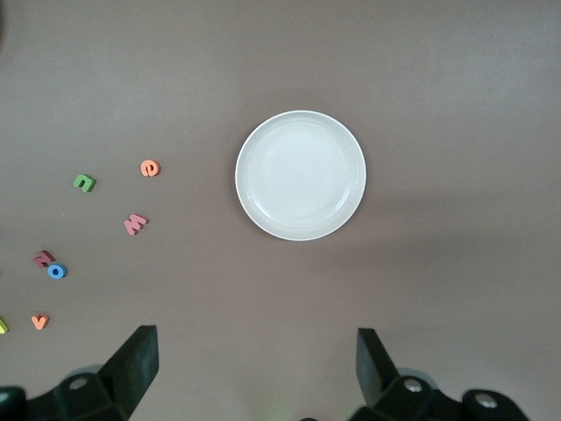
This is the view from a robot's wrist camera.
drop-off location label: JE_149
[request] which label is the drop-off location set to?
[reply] The drop-off location is set to JE_149.
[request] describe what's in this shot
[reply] A top-down view of a plain grey-brown surface with a round white plate, a few small colorful letter pieces on the left, and black gripper parts at the bottom edge.
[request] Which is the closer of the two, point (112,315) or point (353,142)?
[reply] Point (353,142).
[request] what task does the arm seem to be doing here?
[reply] Unclear from one frame, but it may be a pick-and-place job with the small colored letters and the dish.
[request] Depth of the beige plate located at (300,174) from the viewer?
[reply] 21.0 inches.
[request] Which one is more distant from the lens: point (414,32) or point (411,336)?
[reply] Point (411,336).
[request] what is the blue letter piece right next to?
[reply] It's right next to a dark pink or red letter piece.
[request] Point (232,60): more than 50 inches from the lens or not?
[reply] No.
